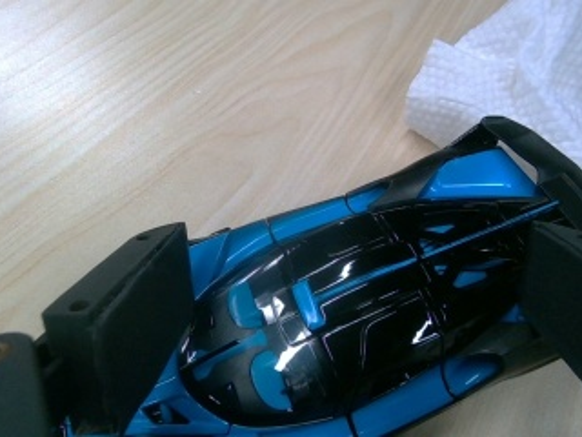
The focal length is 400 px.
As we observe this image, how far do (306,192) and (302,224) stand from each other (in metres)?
0.038

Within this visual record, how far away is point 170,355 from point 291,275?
0.032m

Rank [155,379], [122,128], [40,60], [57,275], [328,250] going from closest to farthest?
[155,379] < [328,250] < [57,275] < [122,128] < [40,60]

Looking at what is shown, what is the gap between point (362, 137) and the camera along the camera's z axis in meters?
0.161

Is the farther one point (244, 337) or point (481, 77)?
point (481, 77)

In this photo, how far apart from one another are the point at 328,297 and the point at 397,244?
2.2cm

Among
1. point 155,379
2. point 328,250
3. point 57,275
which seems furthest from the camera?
point 57,275

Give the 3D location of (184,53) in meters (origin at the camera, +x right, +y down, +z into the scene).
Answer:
(-0.050, -0.078, 0.190)

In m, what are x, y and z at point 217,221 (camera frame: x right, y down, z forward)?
(-0.026, 0.001, 0.141)

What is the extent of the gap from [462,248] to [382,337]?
0.104 ft

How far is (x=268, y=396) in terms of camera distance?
88 millimetres

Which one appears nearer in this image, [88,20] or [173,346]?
[173,346]

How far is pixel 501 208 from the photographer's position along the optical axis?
0.106m

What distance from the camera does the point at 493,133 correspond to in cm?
11.6

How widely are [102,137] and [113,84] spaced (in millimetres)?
31

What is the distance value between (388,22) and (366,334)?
176 millimetres

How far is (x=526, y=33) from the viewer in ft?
0.465

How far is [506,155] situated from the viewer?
0.379 ft

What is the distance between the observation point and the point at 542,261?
7.7 cm

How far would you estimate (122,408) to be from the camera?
0.212 ft

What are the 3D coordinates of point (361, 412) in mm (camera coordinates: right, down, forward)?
(16, 43, 86)

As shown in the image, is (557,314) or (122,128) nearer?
(557,314)

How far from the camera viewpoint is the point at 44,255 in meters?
0.135
